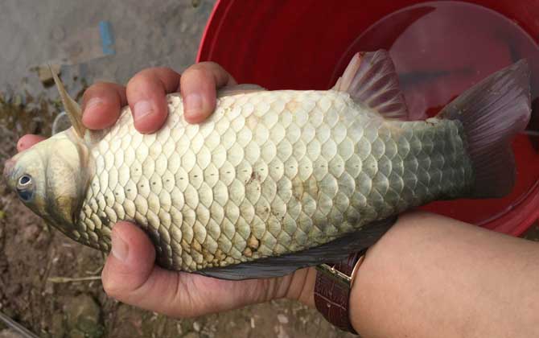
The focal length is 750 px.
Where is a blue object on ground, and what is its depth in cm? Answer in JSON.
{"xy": [106, 37], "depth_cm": 60.7}
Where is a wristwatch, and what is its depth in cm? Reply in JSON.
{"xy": [337, 290], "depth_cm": 39.3}
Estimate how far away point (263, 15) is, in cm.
47.5
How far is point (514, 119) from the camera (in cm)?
37.4
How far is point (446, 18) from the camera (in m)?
0.54
